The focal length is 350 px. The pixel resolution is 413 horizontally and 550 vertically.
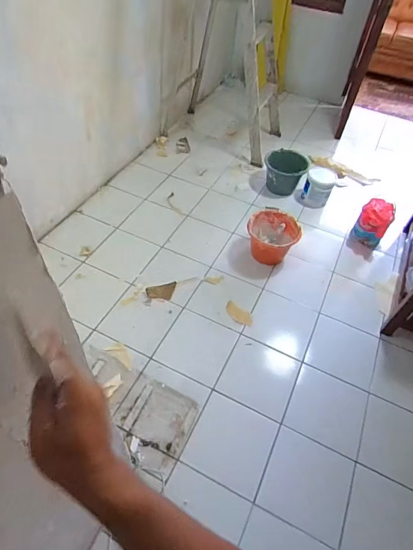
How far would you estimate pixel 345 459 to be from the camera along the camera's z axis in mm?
1317

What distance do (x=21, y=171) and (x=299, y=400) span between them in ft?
5.491

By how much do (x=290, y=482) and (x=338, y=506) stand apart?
17.2cm

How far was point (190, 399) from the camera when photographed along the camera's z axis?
4.705 feet

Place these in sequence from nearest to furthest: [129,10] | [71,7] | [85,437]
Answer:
[85,437]
[71,7]
[129,10]

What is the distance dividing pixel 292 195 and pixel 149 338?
4.202 ft

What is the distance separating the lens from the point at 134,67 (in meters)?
2.064

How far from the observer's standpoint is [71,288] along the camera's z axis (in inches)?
67.56

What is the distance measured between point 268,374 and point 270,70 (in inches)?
77.96

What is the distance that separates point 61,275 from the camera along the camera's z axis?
174.2 centimetres

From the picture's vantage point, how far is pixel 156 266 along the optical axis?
1.855m

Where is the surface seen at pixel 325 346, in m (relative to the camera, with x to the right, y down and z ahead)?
(0.575, 0.346, 1.712)

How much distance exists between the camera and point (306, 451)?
1360mm

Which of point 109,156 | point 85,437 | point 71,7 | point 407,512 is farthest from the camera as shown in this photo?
point 109,156

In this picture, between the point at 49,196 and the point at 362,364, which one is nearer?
the point at 362,364

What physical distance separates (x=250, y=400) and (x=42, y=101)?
5.314ft

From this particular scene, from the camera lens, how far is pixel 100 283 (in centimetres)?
175.4

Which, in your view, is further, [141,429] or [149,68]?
[149,68]

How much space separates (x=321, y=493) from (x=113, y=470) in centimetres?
124.2

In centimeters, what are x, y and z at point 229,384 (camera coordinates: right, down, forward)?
(9.6, 46.3, 149.5)

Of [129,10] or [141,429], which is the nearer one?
[141,429]

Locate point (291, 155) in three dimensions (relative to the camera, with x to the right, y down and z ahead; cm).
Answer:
(52.1, -72.8, 216.6)

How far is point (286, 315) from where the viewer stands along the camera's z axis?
6.284ft
